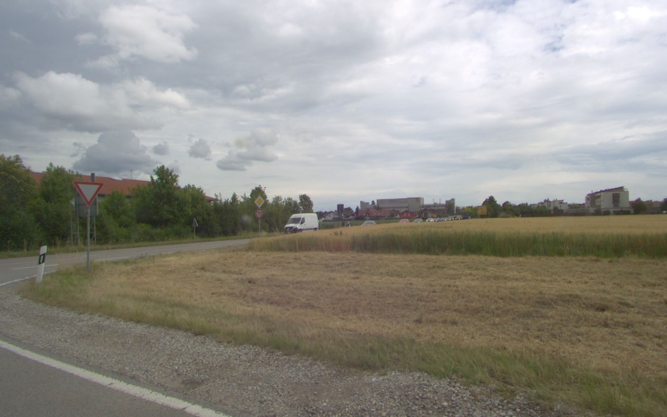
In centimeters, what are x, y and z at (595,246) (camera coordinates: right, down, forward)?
(1032, 146, 1563)

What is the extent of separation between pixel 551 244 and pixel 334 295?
38.6 ft

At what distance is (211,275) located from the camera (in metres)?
12.0

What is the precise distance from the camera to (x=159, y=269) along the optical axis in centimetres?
1338

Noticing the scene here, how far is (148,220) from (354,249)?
1412 inches

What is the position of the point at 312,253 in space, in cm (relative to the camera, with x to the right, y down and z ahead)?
(-98, 197, 1836)

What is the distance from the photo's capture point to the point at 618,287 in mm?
9044

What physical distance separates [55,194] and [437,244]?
3641 cm

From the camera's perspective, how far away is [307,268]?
1370 cm

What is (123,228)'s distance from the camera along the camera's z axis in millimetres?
39421

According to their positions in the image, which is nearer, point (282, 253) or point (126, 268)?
point (126, 268)

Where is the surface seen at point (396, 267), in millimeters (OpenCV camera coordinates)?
(2166, 1945, 13681)

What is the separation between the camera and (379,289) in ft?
31.1

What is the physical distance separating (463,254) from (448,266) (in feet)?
13.2

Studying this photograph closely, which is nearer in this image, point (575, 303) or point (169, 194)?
point (575, 303)

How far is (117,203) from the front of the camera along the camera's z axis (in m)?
42.4

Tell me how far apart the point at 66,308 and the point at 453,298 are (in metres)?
7.34

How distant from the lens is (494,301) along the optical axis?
770 centimetres

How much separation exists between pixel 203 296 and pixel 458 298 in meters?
5.23

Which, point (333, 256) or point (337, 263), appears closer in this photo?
point (337, 263)

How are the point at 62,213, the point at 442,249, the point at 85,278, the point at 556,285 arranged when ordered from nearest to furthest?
1. the point at 556,285
2. the point at 85,278
3. the point at 442,249
4. the point at 62,213

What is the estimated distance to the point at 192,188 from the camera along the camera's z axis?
2028 inches

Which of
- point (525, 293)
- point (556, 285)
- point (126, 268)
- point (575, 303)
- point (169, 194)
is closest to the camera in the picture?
point (575, 303)
